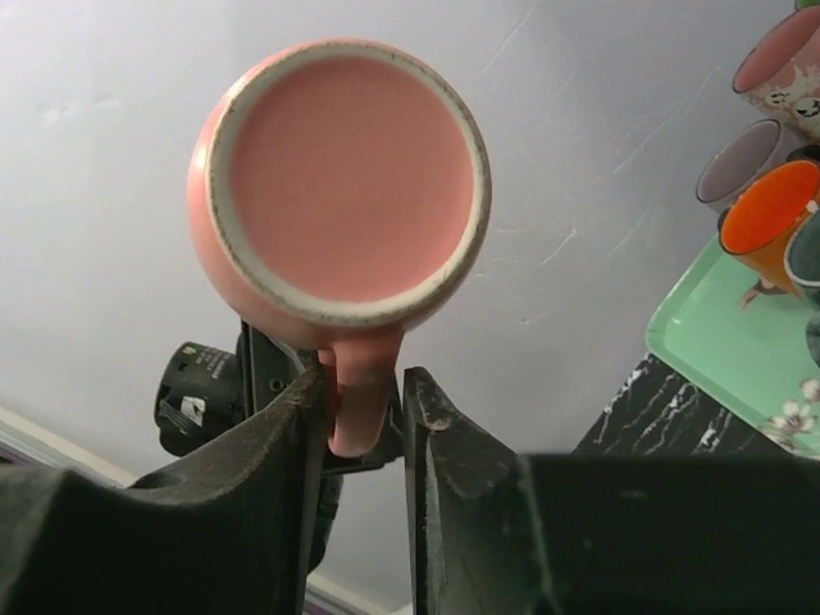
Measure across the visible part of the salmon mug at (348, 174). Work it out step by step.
True span ≈ 7.2 cm
Edges: (263, 331), (413, 57)
Apparent span = sqrt((413 - 263)^2 + (331 - 57)^2) = 312 px
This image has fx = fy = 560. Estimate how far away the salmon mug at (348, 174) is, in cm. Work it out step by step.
Depth = focal length * true span / apparent span = 560 * 7.2 / 312 = 12.9 cm
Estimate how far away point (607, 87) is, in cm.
61.2
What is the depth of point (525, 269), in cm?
66.0
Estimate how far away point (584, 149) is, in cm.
62.8
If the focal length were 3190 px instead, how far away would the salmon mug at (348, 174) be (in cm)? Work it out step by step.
Depth = focal length * true span / apparent span = 3190 * 7.2 / 312 = 73.6 cm
